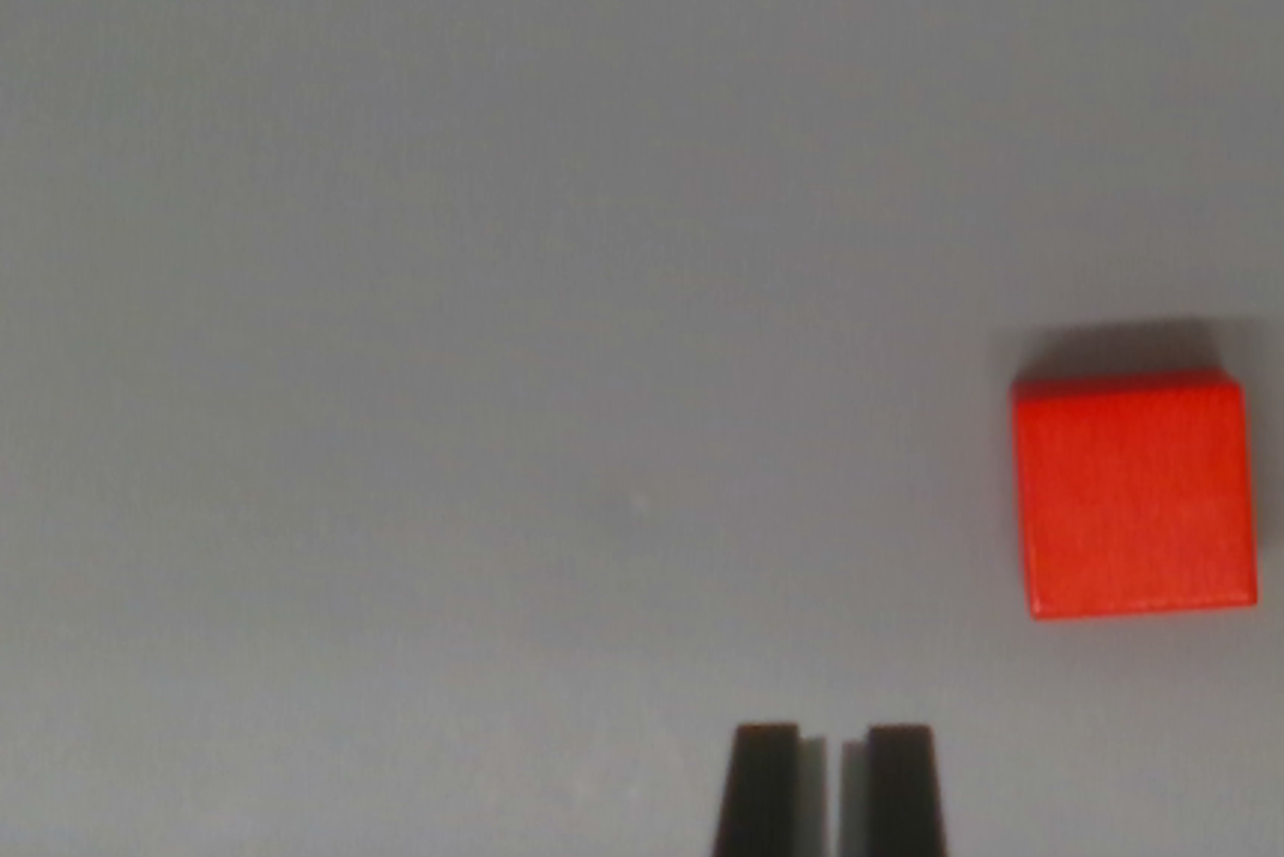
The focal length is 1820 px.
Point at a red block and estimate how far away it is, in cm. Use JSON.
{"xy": [1136, 476], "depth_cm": 36.0}
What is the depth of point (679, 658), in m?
0.38
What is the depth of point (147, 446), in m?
0.38
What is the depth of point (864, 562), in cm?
38.1
